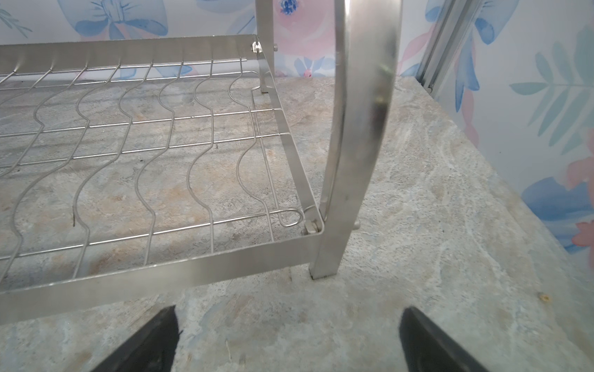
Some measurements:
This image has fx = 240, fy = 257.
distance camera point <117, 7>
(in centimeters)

33

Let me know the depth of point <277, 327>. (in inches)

6

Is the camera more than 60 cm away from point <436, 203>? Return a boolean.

False

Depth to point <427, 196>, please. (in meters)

0.24

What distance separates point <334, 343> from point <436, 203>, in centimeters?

16

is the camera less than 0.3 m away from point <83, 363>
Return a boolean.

True

